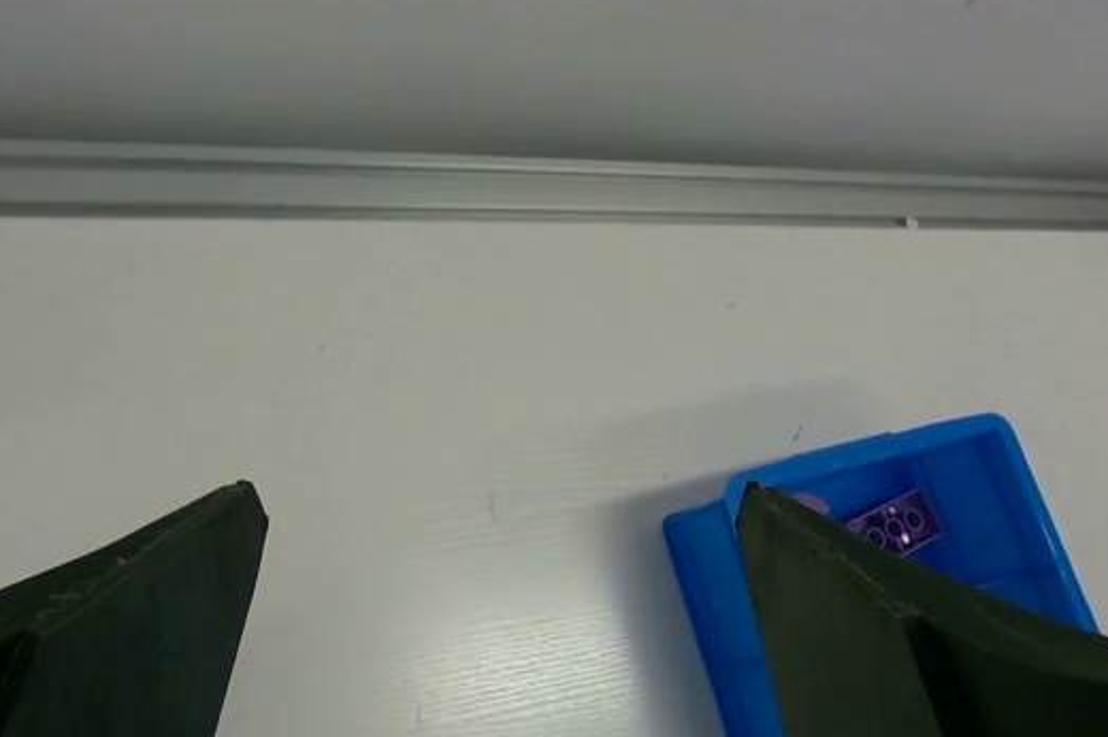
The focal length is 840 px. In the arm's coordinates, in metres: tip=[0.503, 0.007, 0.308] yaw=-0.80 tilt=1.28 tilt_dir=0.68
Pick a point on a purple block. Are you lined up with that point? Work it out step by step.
Purple block: at (902, 525)
Going straight down, the gripper lands at: (351, 659)
Gap right in the picture ≈ 0.321 m
Gap up in the picture ≈ 0.082 m
Picture right, in the arm's axes = (cos(yaw), sin(yaw)) = (cos(-0.80), sin(-0.80)) = (0.697, -0.717)
Picture up, in the arm's axes = (-sin(yaw), cos(yaw)) = (0.717, 0.697)
Move = gap right × picture right + gap up × picture up = 0.321 × (0.697, -0.717) + 0.082 × (0.717, 0.697) = (0.283, -0.173) m
Target = tip + move = (0.503, 0.007) + (0.283, -0.173) = (0.786, -0.166) m
Distance to move = √(0.283² + (-0.173)²) = 0.332 m
Lined up (within 0.02 m)? 0.332 ≥ 0.02, so no
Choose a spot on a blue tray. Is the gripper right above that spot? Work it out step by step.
Blue tray: at (1002, 546)
Going straight down, the gripper lands at: (351, 659)
Gap right in the picture ≈ 0.365 m
Gap up in the picture ≈ 0.064 m
Picture right, in the arm's axes = (cos(yaw), sin(yaw)) = (cos(-0.80), sin(-0.80)) = (0.697, -0.717)
Picture up, in the arm's axes = (-sin(yaw), cos(yaw)) = (0.717, 0.697)
Move = gap right × picture right + gap up × picture up = 0.365 × (0.697, -0.717) + 0.064 × (0.717, 0.697) = (0.300, -0.217) m
Target = tip + move = (0.503, 0.007) + (0.300, -0.217) = (0.803, -0.210) m
Distance to move = √(0.300² + (-0.217)²) = 0.370 m
Lined up (within 0.02 m)? 0.370 ≥ 0.02, so no
